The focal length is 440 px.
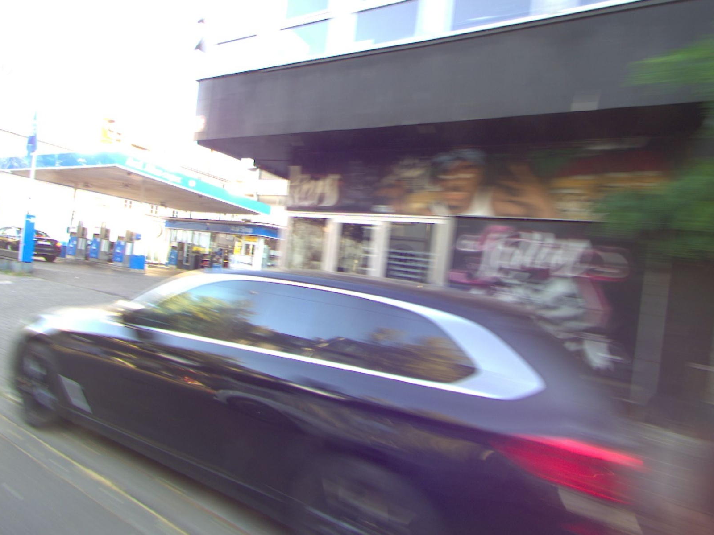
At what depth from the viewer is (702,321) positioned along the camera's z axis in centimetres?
527

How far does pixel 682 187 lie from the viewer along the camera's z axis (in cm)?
472

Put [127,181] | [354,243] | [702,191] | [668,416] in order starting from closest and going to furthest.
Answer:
1. [702,191]
2. [668,416]
3. [354,243]
4. [127,181]

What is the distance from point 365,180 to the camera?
26.0ft

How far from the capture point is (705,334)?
5236 millimetres

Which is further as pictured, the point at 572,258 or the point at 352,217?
the point at 352,217

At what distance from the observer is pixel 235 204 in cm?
2359

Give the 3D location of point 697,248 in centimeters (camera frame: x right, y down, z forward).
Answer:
(393, -21, 518)

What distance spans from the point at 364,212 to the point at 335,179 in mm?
892

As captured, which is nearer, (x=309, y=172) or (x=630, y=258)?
(x=630, y=258)

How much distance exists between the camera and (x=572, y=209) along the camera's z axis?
243 inches

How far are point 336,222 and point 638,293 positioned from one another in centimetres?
478

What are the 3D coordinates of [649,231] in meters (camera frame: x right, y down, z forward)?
(3.51, -0.41, 5.39)

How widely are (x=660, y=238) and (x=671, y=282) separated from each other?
54 centimetres

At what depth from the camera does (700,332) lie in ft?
17.3

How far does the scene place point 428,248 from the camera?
1365cm

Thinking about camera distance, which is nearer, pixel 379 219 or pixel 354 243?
pixel 379 219

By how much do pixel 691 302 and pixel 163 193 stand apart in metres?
22.5

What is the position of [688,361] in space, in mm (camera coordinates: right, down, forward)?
(3945, 1083, 5310)

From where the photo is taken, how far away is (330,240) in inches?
322

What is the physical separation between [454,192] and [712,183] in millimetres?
3353

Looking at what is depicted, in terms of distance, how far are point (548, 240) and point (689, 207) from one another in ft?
5.21

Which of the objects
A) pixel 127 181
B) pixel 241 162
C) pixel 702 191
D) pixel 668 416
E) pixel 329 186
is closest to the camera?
pixel 702 191
